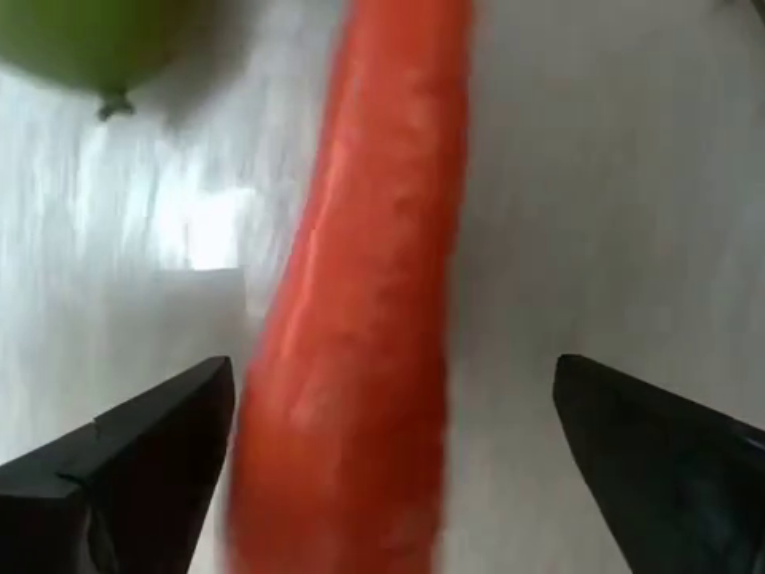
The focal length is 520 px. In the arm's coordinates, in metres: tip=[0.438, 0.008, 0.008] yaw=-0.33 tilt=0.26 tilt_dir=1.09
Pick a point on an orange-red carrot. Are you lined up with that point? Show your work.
Orange-red carrot: pixel (365, 271)
Where the gripper would land: (393, 381)
Offset right in the image ≈ -0.006 m
Offset up in the image ≈ 0.024 m
Image right, in the arm's axes = (cos(yaw), sin(yaw)) = (cos(-0.33), sin(-0.33)) = (0.946, -0.324)
Image up, in the arm's axes = (-sin(yaw), cos(yaw)) = (0.324, 0.946)
Move = offset right × image right + offset up × image up = -0.006 × (0.946, -0.324) + 0.024 × (0.324, 0.946) = (0.002, 0.025) m
New position = tip + move = (0.438, 0.008) + (0.002, 0.025) = (0.440, 0.033) m
Length of the move = √(0.002² + 0.025²) = 0.025 m
Lined up (within 0.02 m)? 0.025 ≥ 0.02, so no
